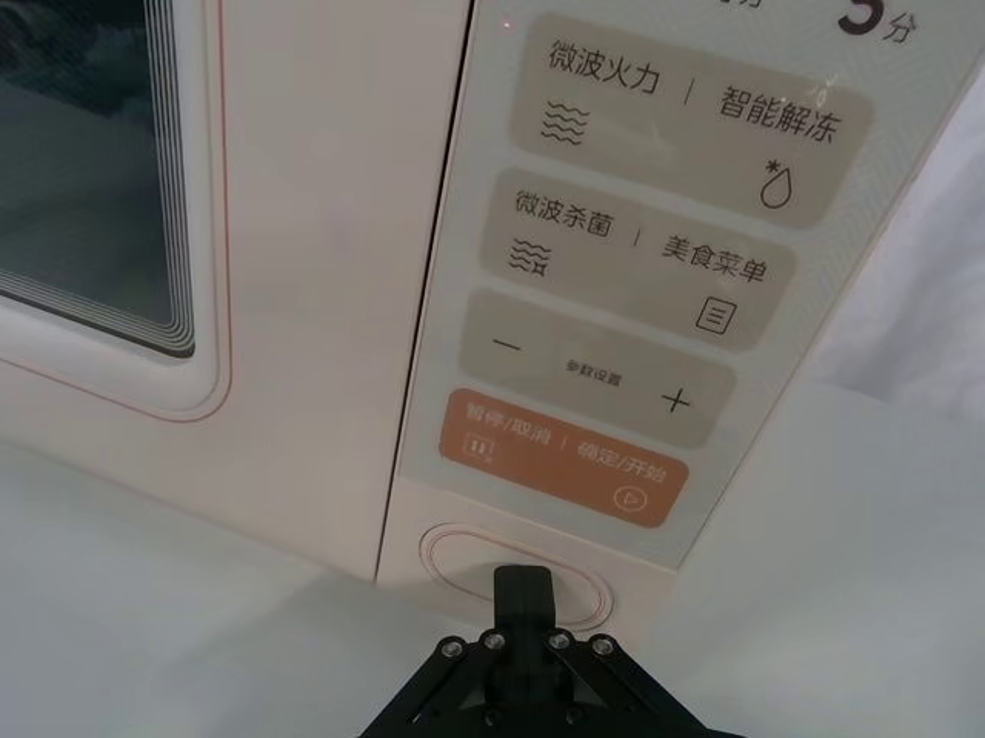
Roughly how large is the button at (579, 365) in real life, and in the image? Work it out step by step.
Actual span ≈ 5.8 cm
Edge pixels: (466, 328), (718, 412)
Span in pixels = √((718 - 466)² + (412 - 328)²) = 266 px
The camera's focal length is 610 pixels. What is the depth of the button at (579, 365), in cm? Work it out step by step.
Depth = focal length · actual span / span in pixels = 610 · 5.8 / 266 = 13.3 cm
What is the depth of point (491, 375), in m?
0.14
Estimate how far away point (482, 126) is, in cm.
11.3
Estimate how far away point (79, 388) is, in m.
0.18
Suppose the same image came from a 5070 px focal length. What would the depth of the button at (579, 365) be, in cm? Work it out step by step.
Depth = focal length · actual span / span in pixels = 5070 · 5.8 / 266 = 110.5 cm
